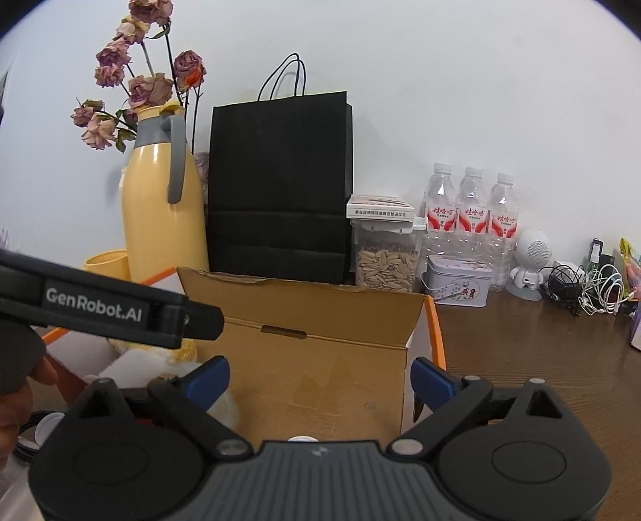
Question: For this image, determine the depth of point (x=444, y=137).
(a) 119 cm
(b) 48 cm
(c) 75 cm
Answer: (b) 48 cm

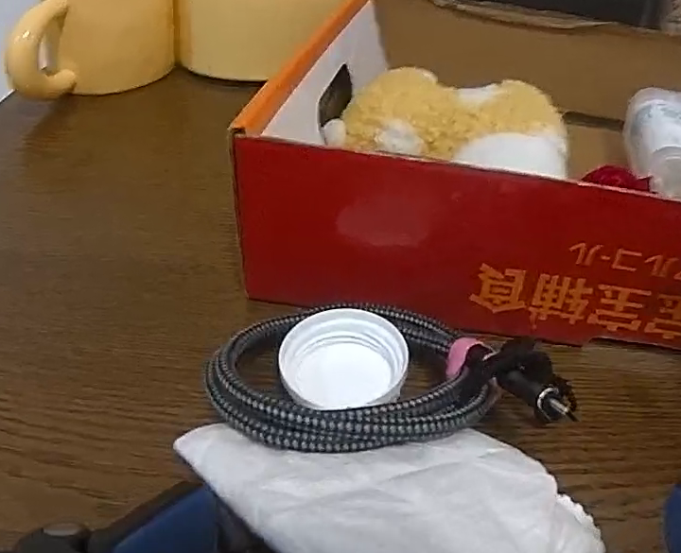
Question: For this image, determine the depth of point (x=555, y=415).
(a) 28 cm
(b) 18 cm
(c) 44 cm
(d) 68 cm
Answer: (b) 18 cm

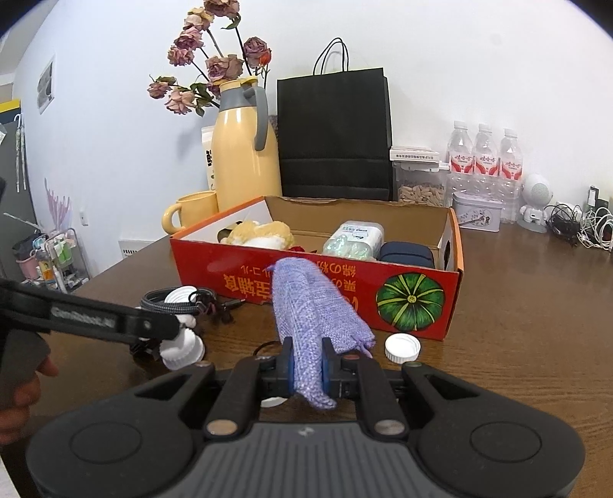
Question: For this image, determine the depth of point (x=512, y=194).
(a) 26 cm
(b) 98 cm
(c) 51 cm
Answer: (c) 51 cm

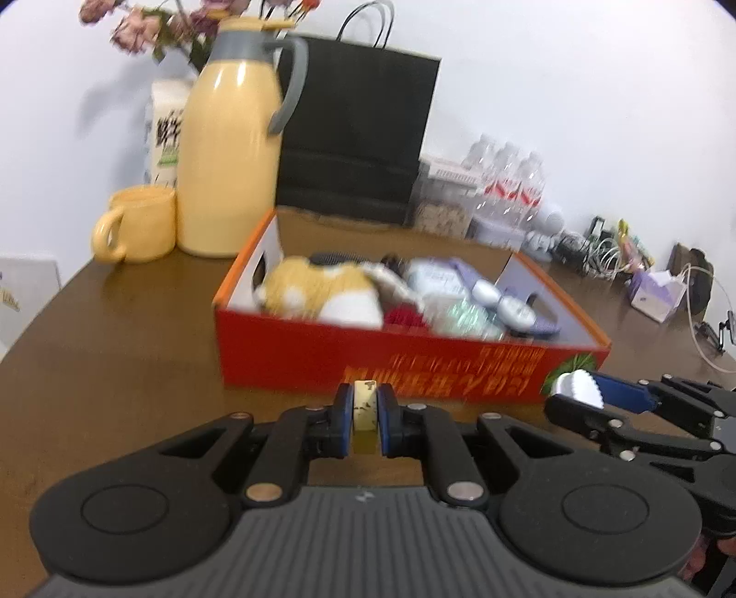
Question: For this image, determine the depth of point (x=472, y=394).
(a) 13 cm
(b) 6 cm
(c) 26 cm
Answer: (c) 26 cm

